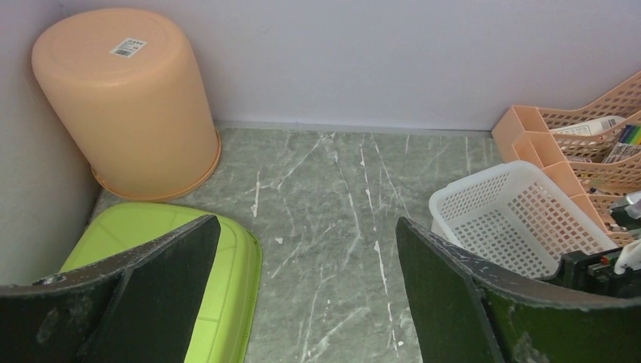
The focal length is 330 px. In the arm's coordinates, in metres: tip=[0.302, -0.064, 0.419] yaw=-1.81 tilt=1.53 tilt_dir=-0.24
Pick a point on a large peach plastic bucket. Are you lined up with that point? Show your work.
Large peach plastic bucket: at (116, 72)
Going straight down, the gripper lands at: (281, 361)
Error right in the image ≈ -0.247 m
Error up in the image ≈ 0.292 m
Image right, in the arm's axes = (cos(yaw), sin(yaw)) = (cos(-1.81), sin(-1.81)) = (-0.237, -0.972)
Image up, in the arm's axes = (-sin(yaw), cos(yaw)) = (0.972, -0.237)
Move = error right × image right + error up × image up = -0.247 × (-0.237, -0.972) + 0.292 × (0.972, -0.237) = (0.342, 0.171) m
New position = tip + move = (0.302, -0.064) + (0.342, 0.171) = (0.644, 0.107) m
Distance to move = √(0.342² + 0.171²) = 0.382 m
Lined up (within 0.02 m)? 0.382 ≥ 0.02, so no
